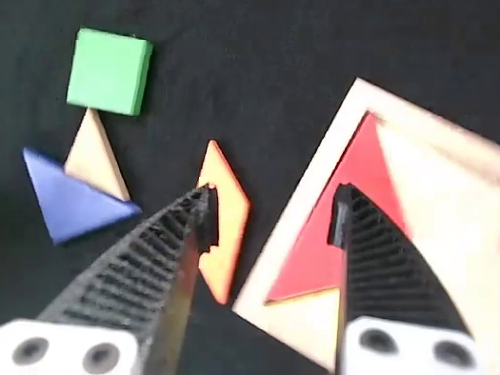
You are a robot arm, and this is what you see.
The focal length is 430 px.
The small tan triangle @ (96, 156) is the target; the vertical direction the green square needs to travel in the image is down.
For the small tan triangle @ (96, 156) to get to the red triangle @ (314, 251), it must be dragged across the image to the right.
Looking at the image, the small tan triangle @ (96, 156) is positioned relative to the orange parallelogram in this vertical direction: up.
